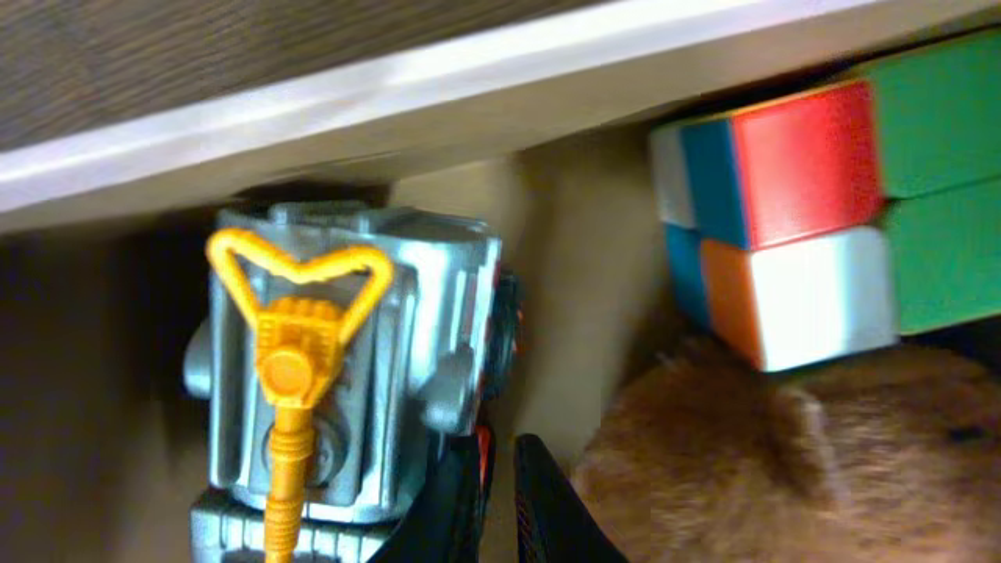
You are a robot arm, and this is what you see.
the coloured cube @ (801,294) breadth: 0.9 in
